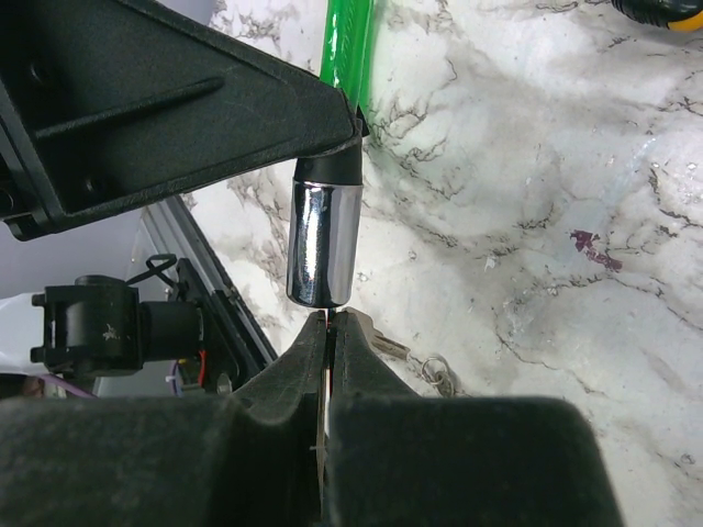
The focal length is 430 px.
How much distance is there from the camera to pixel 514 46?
0.218 m

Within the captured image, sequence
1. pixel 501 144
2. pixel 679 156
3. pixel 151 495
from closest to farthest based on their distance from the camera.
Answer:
pixel 151 495 → pixel 679 156 → pixel 501 144

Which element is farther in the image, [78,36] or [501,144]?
[501,144]

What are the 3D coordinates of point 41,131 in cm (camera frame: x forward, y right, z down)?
(10.6, -7.8, -3.4)

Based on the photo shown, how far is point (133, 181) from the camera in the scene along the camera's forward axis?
0.118m

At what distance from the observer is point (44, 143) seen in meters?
0.107

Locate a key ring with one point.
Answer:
[437, 371]

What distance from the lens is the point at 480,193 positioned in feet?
0.749

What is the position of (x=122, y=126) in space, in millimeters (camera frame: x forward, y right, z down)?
(115, -63, -38)

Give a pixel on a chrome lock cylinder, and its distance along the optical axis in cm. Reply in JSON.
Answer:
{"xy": [322, 244], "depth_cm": 12.8}

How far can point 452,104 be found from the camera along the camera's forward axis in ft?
0.805

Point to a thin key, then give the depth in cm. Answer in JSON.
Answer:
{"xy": [389, 346], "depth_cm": 27.2}

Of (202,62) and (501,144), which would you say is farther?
(501,144)

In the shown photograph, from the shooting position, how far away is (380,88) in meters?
0.289

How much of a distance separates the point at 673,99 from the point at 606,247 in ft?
0.203

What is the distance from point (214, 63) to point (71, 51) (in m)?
0.037

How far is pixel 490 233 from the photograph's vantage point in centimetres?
22.3

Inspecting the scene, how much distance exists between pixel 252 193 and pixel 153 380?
32.7cm

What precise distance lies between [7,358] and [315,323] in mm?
341

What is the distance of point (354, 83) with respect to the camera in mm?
296
